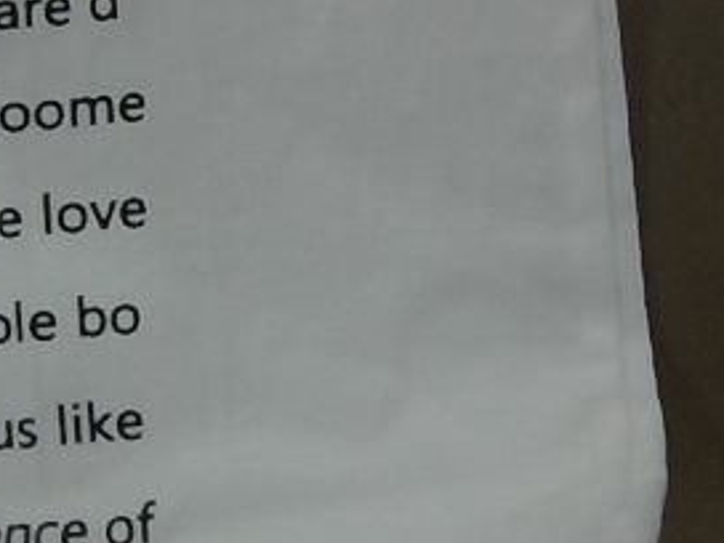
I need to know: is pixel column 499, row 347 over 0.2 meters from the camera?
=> Yep
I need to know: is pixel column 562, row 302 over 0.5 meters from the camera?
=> Nope
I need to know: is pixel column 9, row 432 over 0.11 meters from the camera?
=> Yep
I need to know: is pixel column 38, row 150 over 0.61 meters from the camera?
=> Nope
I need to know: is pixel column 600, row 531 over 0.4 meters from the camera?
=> Nope
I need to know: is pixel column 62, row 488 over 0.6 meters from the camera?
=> Nope
